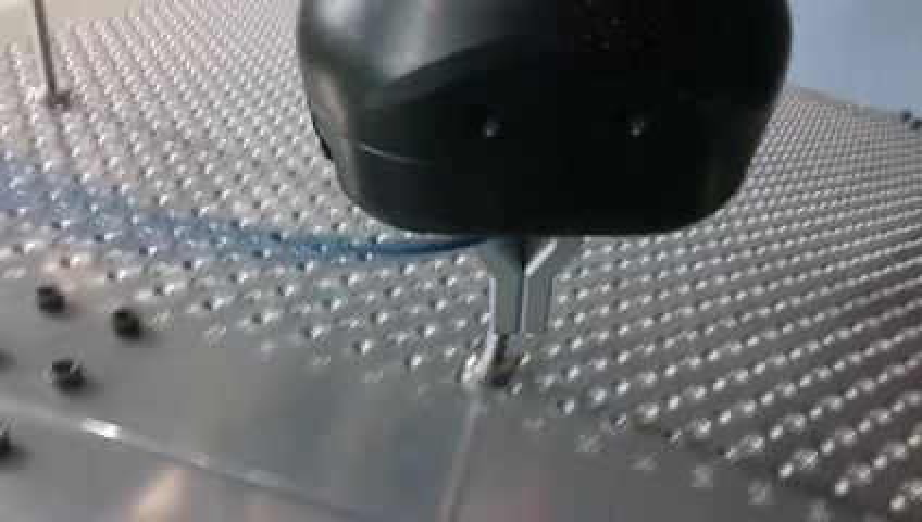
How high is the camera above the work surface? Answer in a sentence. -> It's 0.168m up.
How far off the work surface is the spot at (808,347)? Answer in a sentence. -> Its height is 0.000m.
